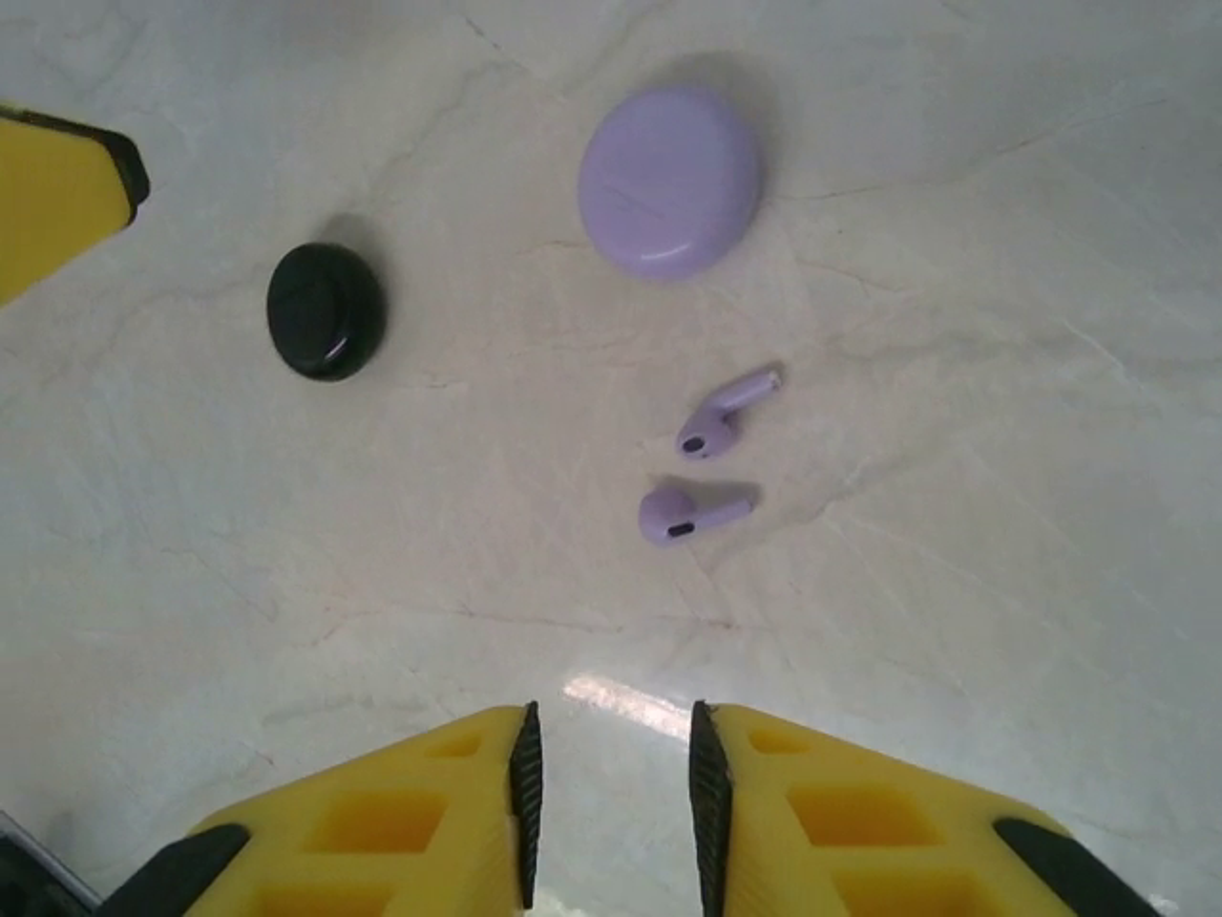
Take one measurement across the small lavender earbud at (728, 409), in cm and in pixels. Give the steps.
Physical size ≈ 2.9 cm
Edges: (690, 457), (760, 371)
Size in pixels = √((760 − 690)² + (457 − 371)²) = 111 px
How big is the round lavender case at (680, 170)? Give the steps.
Physical size ≈ 4.7 cm
Edges: (600, 251), (736, 114)
Size in pixels = √((736 − 600)² + (251 − 114)²) = 193 px
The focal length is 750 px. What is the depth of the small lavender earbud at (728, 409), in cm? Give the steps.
Distance = focal length × physical size ÷ size in pixels = 750 × 2.9 ÷ 111 = 19.6 cm
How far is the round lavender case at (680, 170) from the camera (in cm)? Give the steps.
Distance = focal length × physical size ÷ size in pixels = 750 × 4.7 ÷ 193 = 18.3 cm
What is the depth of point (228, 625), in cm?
34.0
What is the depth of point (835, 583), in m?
0.198
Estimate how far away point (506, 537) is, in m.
0.252
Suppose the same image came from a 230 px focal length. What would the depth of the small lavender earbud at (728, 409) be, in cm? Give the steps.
Distance = focal length × physical size ÷ size in pixels = 230 × 2.9 ÷ 111 = 6.0 cm
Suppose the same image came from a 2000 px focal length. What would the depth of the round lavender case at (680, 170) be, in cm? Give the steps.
Distance = focal length × physical size ÷ size in pixels = 2000 × 4.7 ÷ 193 = 48.7 cm
